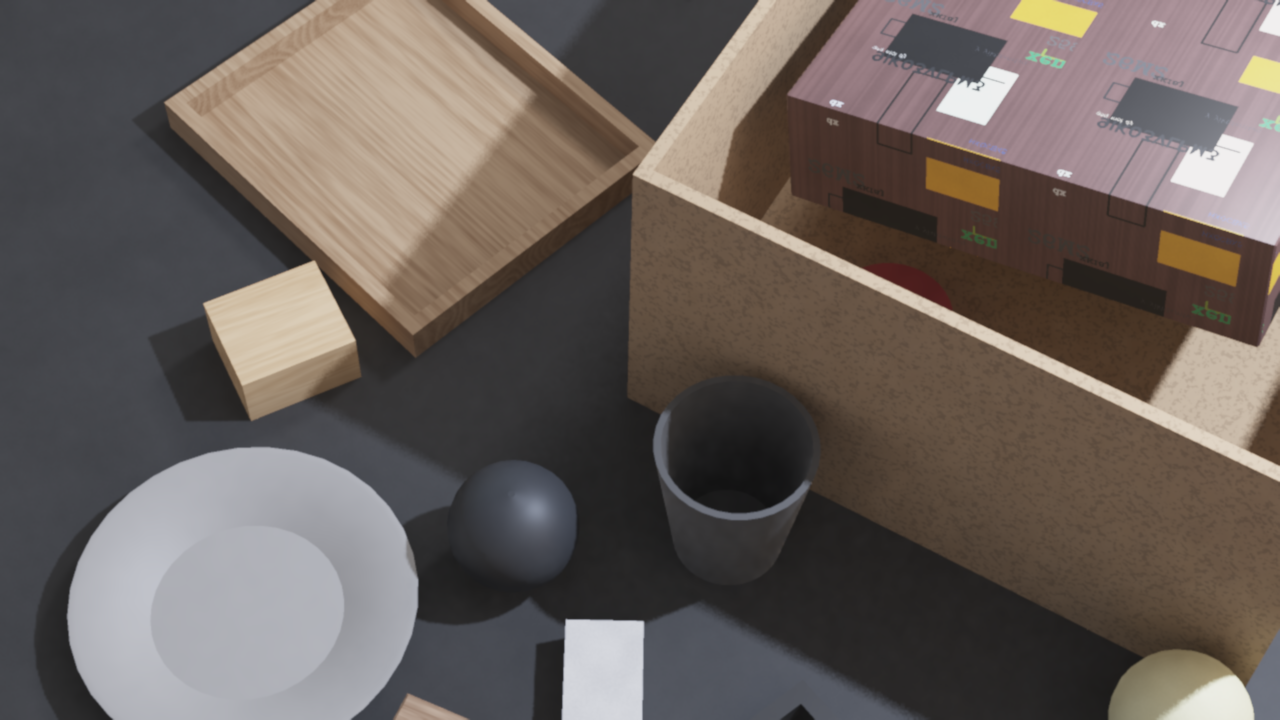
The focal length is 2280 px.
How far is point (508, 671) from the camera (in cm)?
97.6
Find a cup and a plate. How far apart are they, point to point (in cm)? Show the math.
Cup: at (734, 470), depth ~ 100.9 cm
Plate: at (243, 593), depth ~ 98.9 cm
Gap in the image plane ~ 22.0 cm
Depth gap = 100.9 - 98.9 = 2.0 cm
Distance = sqrt(gap in the image plane**2 + depth gap**2) = sqrt(22.0**2 + 2.0**2) = 22.1 cm
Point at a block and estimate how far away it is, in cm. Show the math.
Pixel: (283, 340)
Opposite edges: (224, 363), (342, 316)
Size in pixels = sqrt((342 - 224)**2 + (363 - 316)**2) = 127 px
Physical size ~ 5.7 cm
Depth = focal length * physical size / size in pixels = 2280 * 5.7 / 127 = 102.3 cm
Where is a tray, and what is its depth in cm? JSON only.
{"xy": [412, 151], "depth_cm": 112.0}
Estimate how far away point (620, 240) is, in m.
1.097
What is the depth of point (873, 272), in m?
1.063
